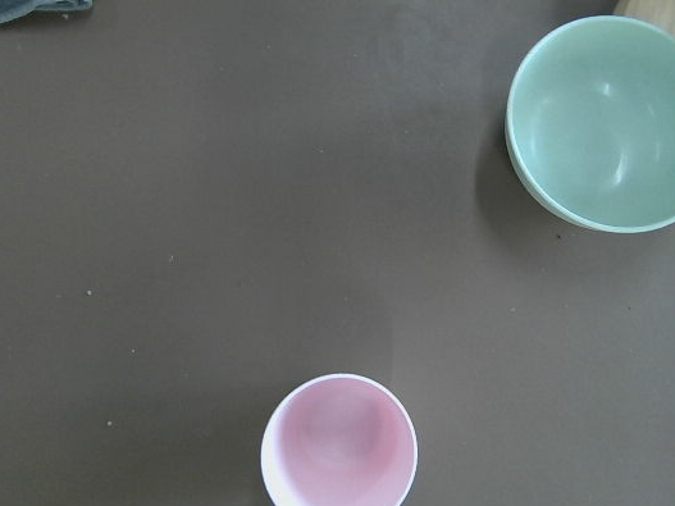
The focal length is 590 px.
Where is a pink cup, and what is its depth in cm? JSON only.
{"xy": [341, 455], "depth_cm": 36.6}
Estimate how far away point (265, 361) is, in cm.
37.4
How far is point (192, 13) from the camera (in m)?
0.406
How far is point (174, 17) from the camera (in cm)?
40.5
